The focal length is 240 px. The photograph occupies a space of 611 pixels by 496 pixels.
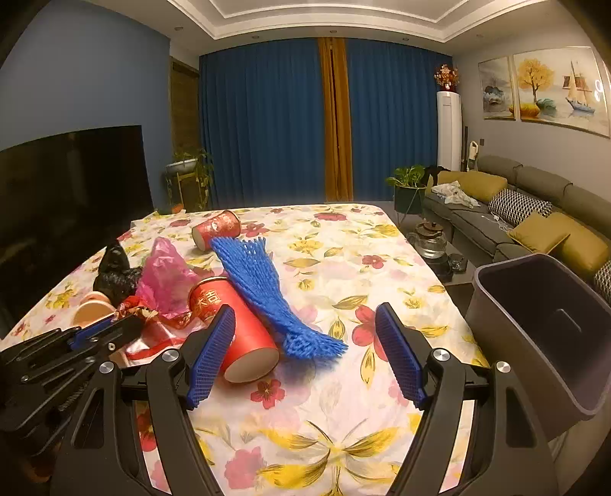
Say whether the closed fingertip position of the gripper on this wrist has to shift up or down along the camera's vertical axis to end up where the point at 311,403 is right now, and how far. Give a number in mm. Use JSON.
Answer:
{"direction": "down", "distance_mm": 87}

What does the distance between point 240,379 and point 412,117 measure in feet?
11.083

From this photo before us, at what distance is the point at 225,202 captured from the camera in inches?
122.94

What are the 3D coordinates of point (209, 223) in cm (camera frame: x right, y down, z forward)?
(-18.0, -4.9, 42.3)

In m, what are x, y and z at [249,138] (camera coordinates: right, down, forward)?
(-0.713, -1.442, 2.778)

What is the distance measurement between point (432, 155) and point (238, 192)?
2758mm

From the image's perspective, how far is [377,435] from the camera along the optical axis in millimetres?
126

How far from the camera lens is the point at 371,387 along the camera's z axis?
16.8 cm

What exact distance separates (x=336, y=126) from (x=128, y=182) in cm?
243.6

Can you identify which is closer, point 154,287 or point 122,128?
point 154,287

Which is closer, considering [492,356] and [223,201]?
[492,356]

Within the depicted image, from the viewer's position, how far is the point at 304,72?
7.872 feet

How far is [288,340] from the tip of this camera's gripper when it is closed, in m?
0.068

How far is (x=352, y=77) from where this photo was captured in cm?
239.7

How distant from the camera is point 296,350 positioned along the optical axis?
17.6cm

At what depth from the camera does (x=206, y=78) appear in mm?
2392

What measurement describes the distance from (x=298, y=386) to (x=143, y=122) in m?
2.275

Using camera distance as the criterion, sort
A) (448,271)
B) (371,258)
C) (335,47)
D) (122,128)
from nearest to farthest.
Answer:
(371,258) → (448,271) → (122,128) → (335,47)

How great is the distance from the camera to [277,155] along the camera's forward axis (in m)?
2.875

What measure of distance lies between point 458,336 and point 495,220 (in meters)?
1.892

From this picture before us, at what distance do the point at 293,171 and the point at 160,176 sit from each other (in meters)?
1.667

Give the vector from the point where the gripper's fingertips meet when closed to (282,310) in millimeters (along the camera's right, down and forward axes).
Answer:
(-21, 19, 79)

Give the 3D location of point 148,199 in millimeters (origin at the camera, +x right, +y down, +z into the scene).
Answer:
(-1216, -383, 1519)

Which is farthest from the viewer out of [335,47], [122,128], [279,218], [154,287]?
[335,47]

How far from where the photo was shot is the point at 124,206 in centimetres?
125.9

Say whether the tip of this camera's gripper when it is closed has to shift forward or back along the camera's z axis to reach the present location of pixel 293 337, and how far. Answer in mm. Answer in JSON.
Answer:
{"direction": "forward", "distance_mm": 57}

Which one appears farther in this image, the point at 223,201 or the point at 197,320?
the point at 223,201
